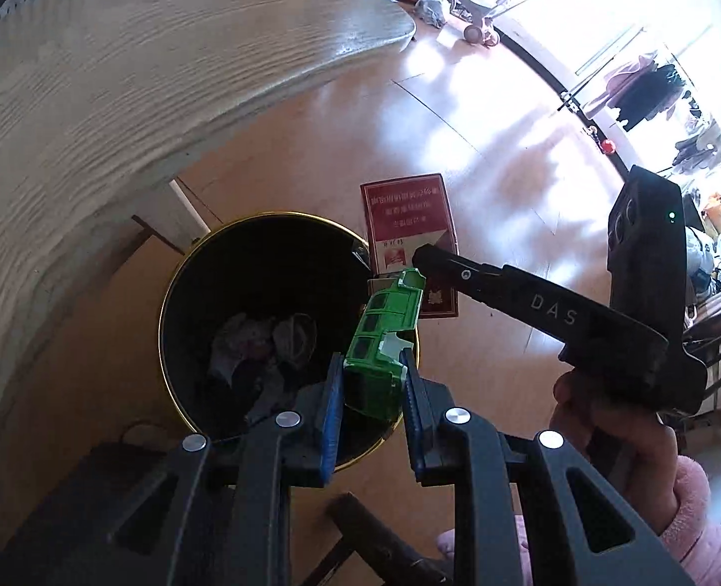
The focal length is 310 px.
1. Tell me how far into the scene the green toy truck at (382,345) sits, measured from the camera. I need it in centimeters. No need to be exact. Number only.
12
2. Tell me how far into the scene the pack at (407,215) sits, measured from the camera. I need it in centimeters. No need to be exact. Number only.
17
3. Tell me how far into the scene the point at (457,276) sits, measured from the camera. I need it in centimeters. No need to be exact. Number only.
15
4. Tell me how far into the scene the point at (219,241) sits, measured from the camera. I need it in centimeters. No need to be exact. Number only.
28
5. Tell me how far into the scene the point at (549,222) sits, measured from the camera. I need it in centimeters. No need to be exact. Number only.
115
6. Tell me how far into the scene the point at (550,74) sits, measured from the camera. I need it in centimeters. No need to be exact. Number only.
197
